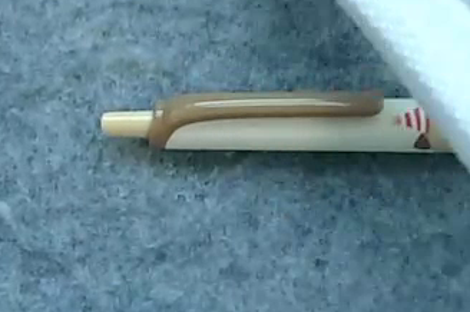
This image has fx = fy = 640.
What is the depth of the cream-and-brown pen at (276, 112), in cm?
16.3
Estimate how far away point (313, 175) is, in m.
0.172
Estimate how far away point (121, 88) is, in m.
0.184
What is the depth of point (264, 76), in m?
0.179
